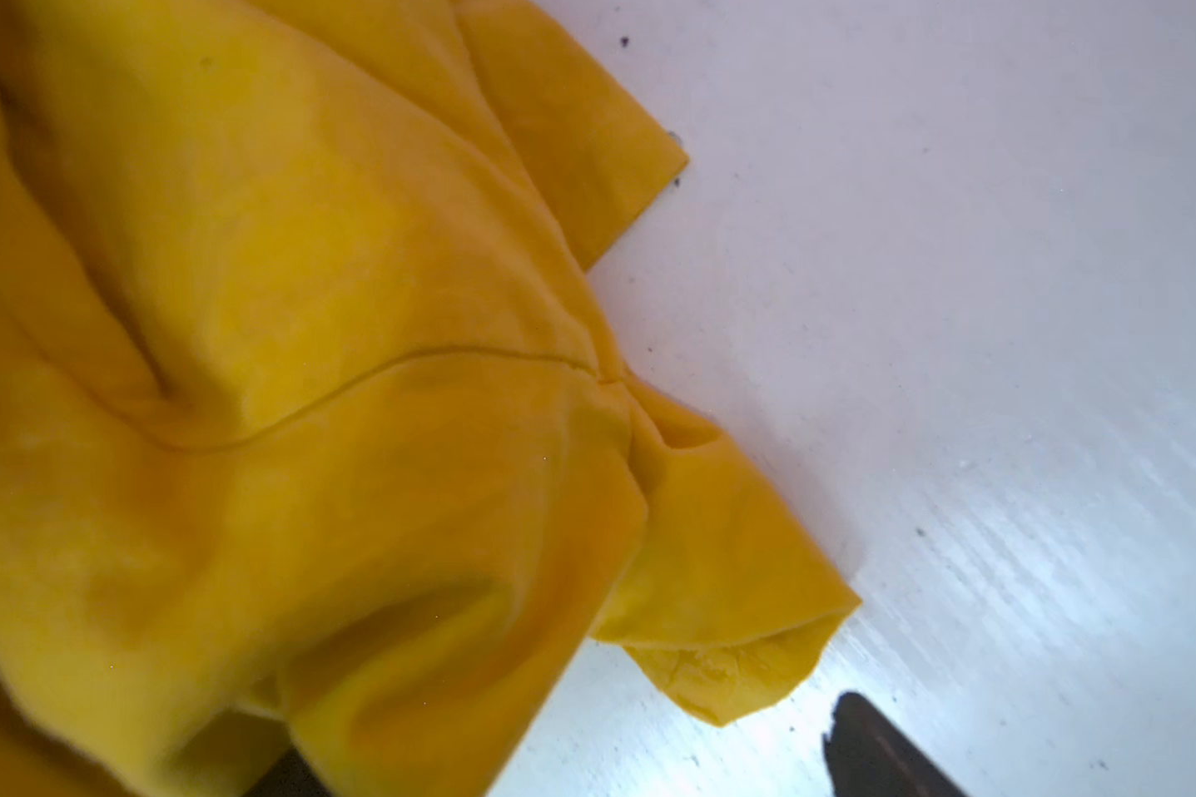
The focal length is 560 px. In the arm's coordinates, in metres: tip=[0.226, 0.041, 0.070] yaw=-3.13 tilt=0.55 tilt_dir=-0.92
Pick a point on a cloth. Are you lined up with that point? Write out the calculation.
Cloth: pixel (192, 73)
Where the gripper would land: (642, 633)
Error right in the picture ≈ -0.060 m
Error up in the picture ≈ 0.102 m
Picture right, in the arm's axes = (cos(yaw), sin(yaw)) = (cos(-3.13), sin(-3.13)) = (-1.000, -0.012)
Picture up, in the arm's axes = (-sin(yaw), cos(yaw)) = (0.012, -1.000)
Move = error right · picture right + error up · picture up = -0.060 · (-1.000, -0.012) + 0.102 · (0.012, -1.000) = (0.061, -0.101) m
New position = tip + move = (0.226, 0.041) + (0.061, -0.101) = (0.287, -0.060) m
Distance to move = √(0.061² + (-0.101)²) = 0.118 m
Lined up (within 0.02 m)? 0.118 ≥ 0.02, so no
